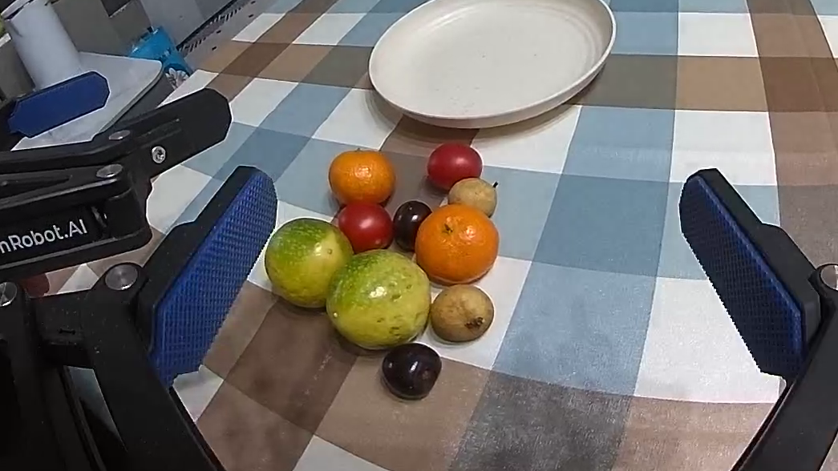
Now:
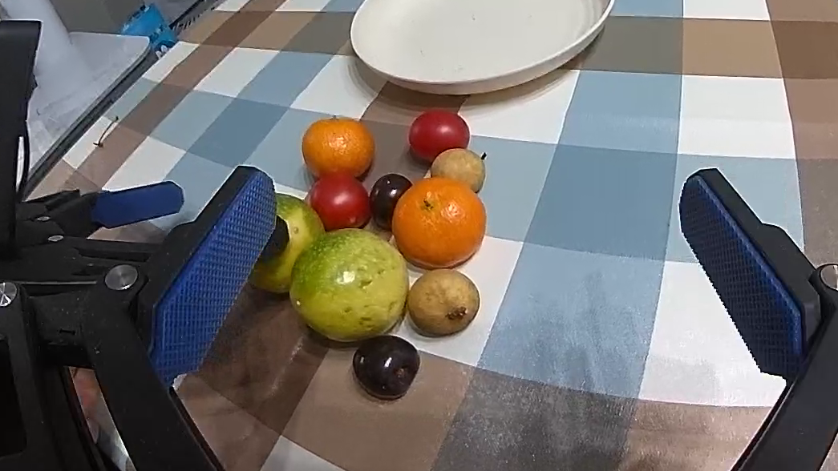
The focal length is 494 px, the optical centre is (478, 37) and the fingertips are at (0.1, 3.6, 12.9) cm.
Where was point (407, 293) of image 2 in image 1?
[430, 305]
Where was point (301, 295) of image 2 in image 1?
[337, 308]
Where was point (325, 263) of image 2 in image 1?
[360, 280]
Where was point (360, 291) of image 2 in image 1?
[391, 304]
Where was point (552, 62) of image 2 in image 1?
[557, 99]
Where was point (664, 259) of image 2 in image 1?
[657, 275]
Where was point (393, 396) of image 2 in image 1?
[418, 395]
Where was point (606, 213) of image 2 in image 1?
[606, 235]
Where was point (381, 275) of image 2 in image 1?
[408, 290]
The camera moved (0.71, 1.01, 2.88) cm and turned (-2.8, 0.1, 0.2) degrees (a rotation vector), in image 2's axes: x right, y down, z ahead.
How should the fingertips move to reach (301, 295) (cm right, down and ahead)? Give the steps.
Match in image 1: (337, 308)
Lens distortion: too large to triangulate
Estimated depth ≈ 16.7 cm
Right of the camera ≈ -7.0 cm
Down from the camera ≈ 10.2 cm
Offset = (right, down, depth) - fingertips = (-7.0, 10.2, 16.7) - (0.1, 3.6, 12.9) = (-7.1, 6.6, 3.8) cm
Between the fingers? no
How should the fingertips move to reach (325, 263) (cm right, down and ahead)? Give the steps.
Match in image 1: (360, 280)
Lens distortion: large, but it has little effect on this depth
Corrected for the turn = (360, 280) rotated by (2.8, -0.1, -0.2) degrees = (363, 251)
Disparity in x = 363 - 325 = 38 px
Pixels from centre = 363 - 478 = -115 px
Depth = (focal length * move right - pixels from centre * move ahead) / disparity = (494 * 0.71 - (-115) * 2.88) / 38 = (350.74 - (-331.2)) / 38 = 681.94 / 38 = 17.9 cm
Right of the camera ≈ -6.2 cm
Down from the camera ≈ 9.2 cm
Offset = (right, down, depth) - fingertips = (-6.2, 9.2, 17.9) - (0.1, 3.6, 12.9) = (-6.3, 5.6, 5.0) cm
Between the fingers? no
